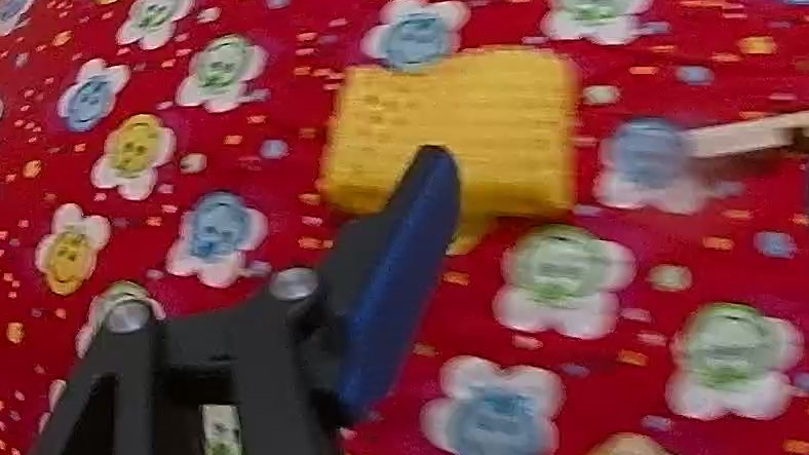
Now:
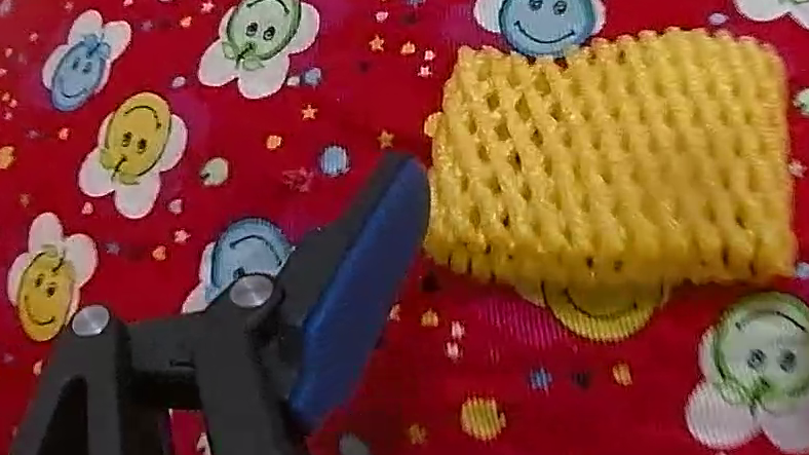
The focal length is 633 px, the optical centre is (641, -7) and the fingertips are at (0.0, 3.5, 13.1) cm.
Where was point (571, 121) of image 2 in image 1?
[420, 109]
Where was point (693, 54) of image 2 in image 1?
[506, 63]
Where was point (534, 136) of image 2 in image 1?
[398, 121]
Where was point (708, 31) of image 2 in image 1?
[525, 48]
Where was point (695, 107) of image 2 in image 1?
[503, 97]
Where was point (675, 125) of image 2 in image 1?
[488, 109]
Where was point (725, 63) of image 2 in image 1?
[531, 69]
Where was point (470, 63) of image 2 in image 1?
[360, 78]
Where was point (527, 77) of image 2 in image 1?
[397, 84]
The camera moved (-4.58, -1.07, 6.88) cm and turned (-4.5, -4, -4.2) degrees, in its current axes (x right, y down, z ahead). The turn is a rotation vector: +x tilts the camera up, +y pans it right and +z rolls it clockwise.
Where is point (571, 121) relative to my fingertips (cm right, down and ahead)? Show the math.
In image 1: (420, 109)
Lens distortion: too large to triangulate
Estimated depth ≈ 13.8 cm
Right of the camera = (x - centre x) · depth / focal length = (571 - 641) · 13.8 / 633 = -1.5 cm
Down from the camera = (y - centre y) · depth / focal length = (121 - (-7)) · 13.8 / 633 = 2.8 cm
From the fingertips = (right, down, depth) - fingertips = (-1.5, 2.8, 13.8) - (0.0, 3.5, 13.1) = (-1.5, -0.7, 0.7) cm
Between the fingers? maybe
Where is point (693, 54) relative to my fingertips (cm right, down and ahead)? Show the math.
In image 1: (506, 63)
Lens distortion: small
Corrected for the turn = (506, 63) rotated by (4.5, 4, 4.2) degrees = (549, 4)
Shift in x = 549 - 693 = -144 px
Pixels from centre = 549 - 641 = -92 px
Depth = (focal length · move right - pixels from centre · move ahead) / shift = (633 · (-4.58) - (-92) · 6.88) / (-144) = (-2899.14 - (-632.96)) / (-144) = -2266.18 / (-144) = 15.7 cm
Right of the camera = (x - centre x) · depth / focal length = (693 - 641) · 15.7 / 633 = 1.3 cm
Down from the camera = (y - centre y) · depth / focal length = (54 - (-7)) · 15.7 / 633 = 1.5 cm
From the fingertips = (right, down, depth) - fingertips = (1.3, 1.5, 15.7) - (0.0, 3.5, 13.1) = (1.3, -2.0, 2.6) cm
Between the fingers? no
